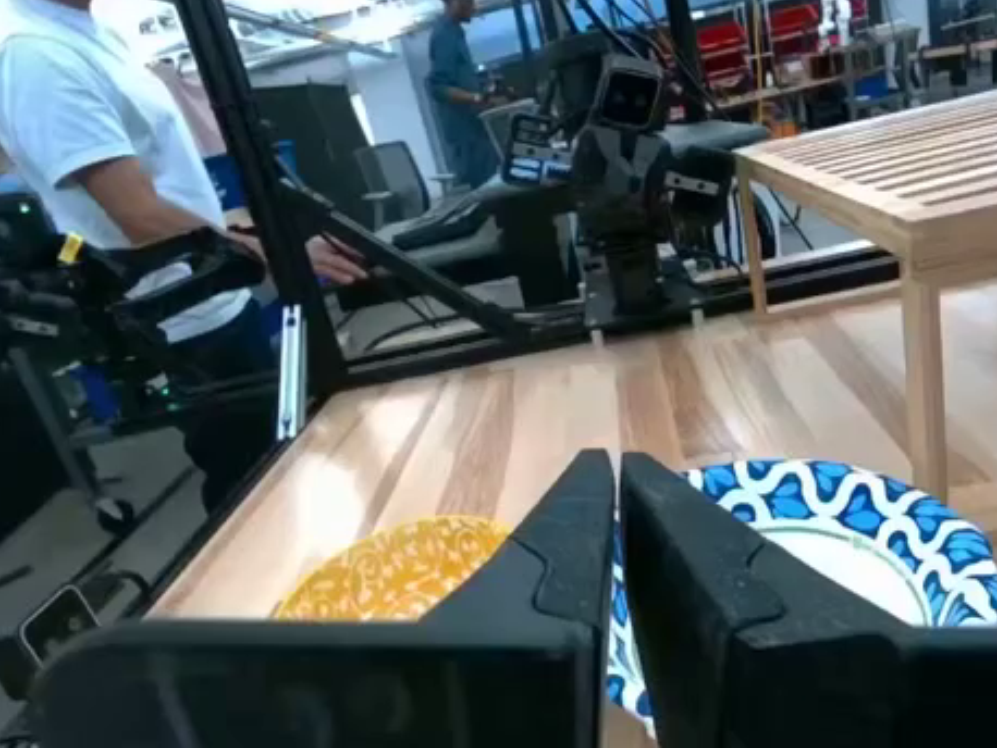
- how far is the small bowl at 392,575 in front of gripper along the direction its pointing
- The small bowl at 392,575: 21 cm.
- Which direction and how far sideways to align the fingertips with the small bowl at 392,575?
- From here, 9 cm left.
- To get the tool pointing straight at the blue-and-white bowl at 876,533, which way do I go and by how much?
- Go 15 cm right and 14 cm down.
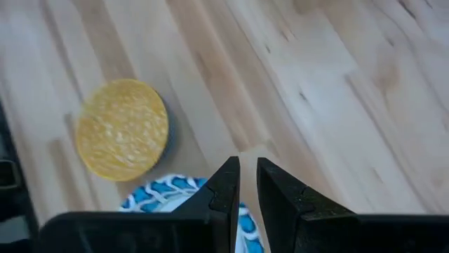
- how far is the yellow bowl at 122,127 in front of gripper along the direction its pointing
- The yellow bowl: 18 cm.
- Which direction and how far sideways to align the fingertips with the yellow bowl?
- From here, 15 cm left.
